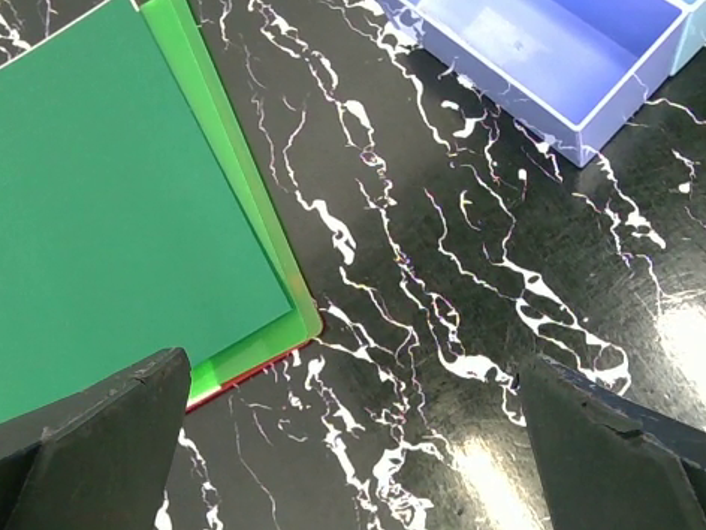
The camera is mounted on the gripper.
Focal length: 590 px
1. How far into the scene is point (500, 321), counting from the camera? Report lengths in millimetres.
The camera is 349 mm from point (500, 321).
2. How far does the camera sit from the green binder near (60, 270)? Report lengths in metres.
About 0.425 m from the camera.
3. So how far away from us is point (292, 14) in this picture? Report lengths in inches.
17.4 in or so.
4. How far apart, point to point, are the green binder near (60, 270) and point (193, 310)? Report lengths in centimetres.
It comes to 11.0 cm.
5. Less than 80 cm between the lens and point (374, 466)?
yes
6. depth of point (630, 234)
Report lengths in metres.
The depth is 0.332 m.
